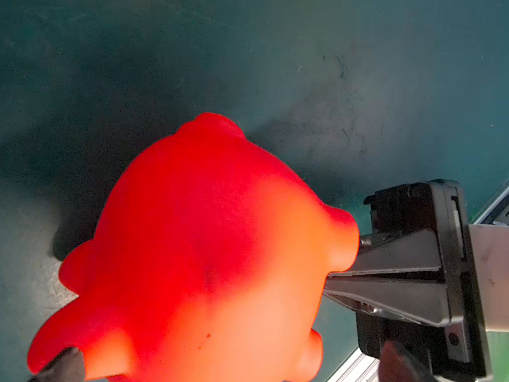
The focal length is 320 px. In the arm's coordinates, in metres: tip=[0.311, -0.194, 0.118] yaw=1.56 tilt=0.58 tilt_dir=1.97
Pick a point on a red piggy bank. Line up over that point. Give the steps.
Red piggy bank: pixel (202, 269)
Spot straight below the gripper: (214, 316)
Gap right in the image ≈ -0.001 m
Gap up in the image ≈ 0.012 m
Image right, in the arm's axes = (cos(yaw), sin(yaw)) = (cos(1.56), sin(1.56)) = (0.011, 1.000)
Image up, in the arm's axes = (-sin(yaw), cos(yaw)) = (-1.000, 0.011)
Move = gap right * image right + gap up * image up = -0.001 * (0.011, 1.000) + 0.012 * (-1.000, 0.011) = (-0.012, -0.001) m
Target = tip + move = (0.311, -0.194) + (-0.012, -0.001) = (0.299, -0.195) m
Length of the move = sqrt((-0.012)^2 + (-0.001)^2) = 0.012 m
Lined up before moving (within 0.02 m)? 0.012 < 0.02, so yes
